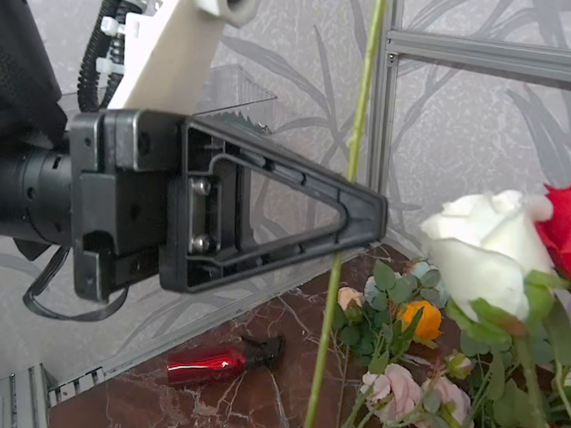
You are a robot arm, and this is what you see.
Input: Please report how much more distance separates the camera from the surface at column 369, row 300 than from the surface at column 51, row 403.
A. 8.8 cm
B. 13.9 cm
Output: B.
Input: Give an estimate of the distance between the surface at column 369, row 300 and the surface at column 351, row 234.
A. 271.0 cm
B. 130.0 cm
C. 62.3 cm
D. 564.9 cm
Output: C.
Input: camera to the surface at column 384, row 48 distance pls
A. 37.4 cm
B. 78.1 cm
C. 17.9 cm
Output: B.
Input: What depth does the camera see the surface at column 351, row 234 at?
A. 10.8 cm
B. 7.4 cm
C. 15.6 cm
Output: C.
